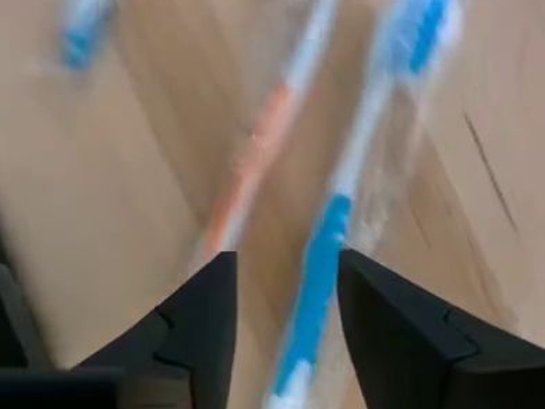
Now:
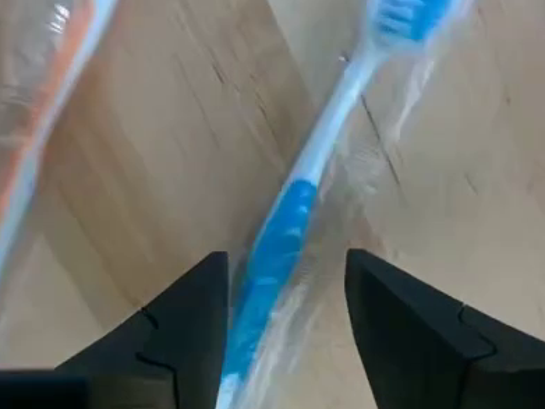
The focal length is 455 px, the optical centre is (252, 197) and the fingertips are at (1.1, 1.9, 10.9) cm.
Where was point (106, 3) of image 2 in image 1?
[297, 86]
